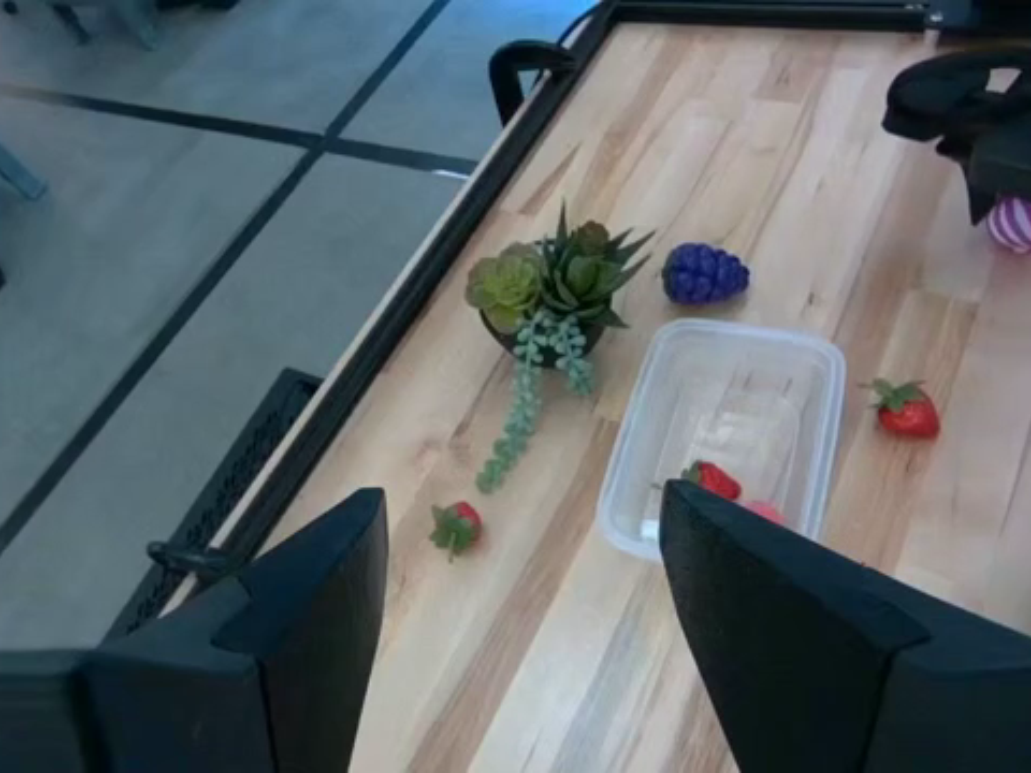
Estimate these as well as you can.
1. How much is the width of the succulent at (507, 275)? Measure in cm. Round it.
Best guess: 6 cm.
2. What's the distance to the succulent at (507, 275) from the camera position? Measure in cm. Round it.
Somewhere near 51 cm.
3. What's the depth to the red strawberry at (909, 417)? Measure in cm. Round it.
Its depth is about 43 cm.
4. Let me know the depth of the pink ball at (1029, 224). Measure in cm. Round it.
Maybe 45 cm.
